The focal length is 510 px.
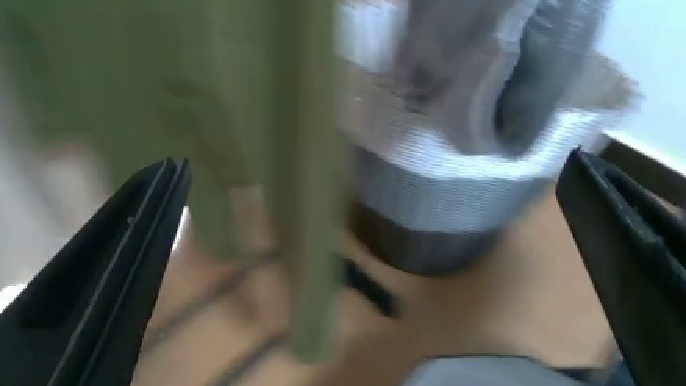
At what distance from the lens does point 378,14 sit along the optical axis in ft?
3.06

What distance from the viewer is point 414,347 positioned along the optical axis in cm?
100.1

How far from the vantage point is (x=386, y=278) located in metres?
1.09

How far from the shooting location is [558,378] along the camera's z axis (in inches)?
27.17

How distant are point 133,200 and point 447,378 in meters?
0.62

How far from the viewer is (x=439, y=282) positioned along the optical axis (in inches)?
43.42

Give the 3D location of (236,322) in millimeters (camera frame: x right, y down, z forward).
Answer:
(-205, 248, 968)

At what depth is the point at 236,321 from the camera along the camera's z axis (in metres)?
0.97

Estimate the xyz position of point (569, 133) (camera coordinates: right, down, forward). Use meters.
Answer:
(0.337, -0.089, 0.761)

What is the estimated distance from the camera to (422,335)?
3.348ft

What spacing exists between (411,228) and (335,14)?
64.5cm

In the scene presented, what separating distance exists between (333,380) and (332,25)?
721 millimetres

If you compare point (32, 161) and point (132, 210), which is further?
point (32, 161)

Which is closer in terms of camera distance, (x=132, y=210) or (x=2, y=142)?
(x=132, y=210)

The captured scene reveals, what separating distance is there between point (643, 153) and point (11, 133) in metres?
1.52

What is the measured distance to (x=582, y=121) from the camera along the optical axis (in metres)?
0.74

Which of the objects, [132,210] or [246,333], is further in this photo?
[246,333]

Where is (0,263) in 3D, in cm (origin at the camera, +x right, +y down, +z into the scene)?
(-57.4, 11.8, 83.1)

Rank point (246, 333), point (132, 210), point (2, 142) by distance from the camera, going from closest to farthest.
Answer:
point (132, 210) → point (2, 142) → point (246, 333)

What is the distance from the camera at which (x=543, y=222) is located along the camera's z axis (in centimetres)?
124.6

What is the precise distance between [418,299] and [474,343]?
0.461 feet

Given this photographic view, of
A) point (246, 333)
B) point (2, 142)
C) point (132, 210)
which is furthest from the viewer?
point (246, 333)

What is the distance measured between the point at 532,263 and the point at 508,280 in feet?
0.27
